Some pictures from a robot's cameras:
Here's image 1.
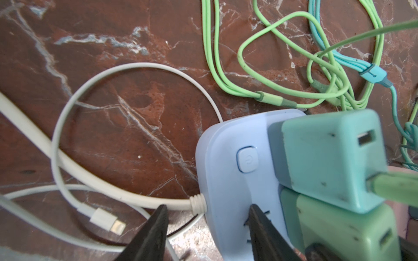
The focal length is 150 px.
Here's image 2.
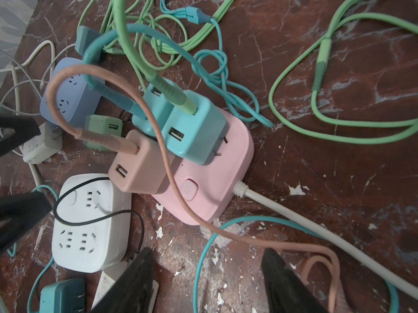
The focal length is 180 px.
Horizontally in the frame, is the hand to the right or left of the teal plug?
right
